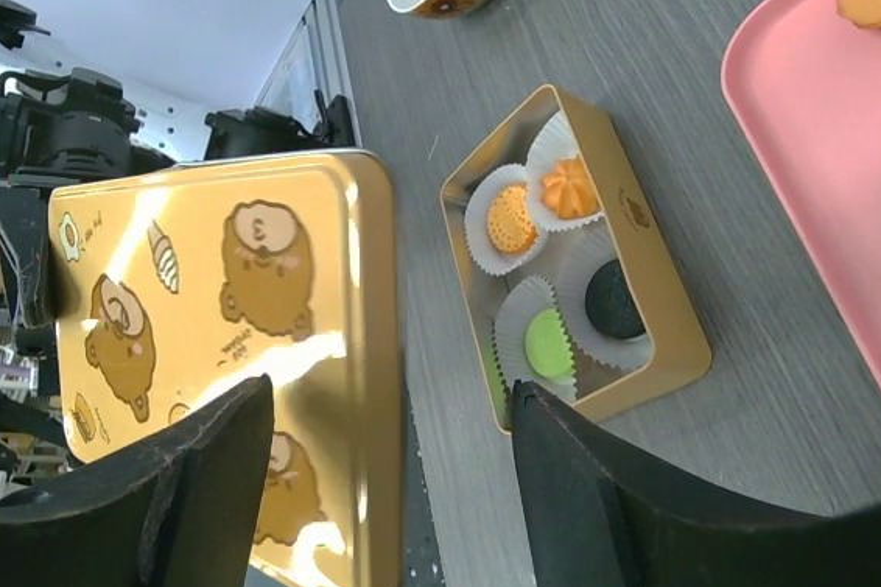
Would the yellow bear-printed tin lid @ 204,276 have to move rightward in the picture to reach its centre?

yes

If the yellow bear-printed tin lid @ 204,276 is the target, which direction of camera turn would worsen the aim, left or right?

right

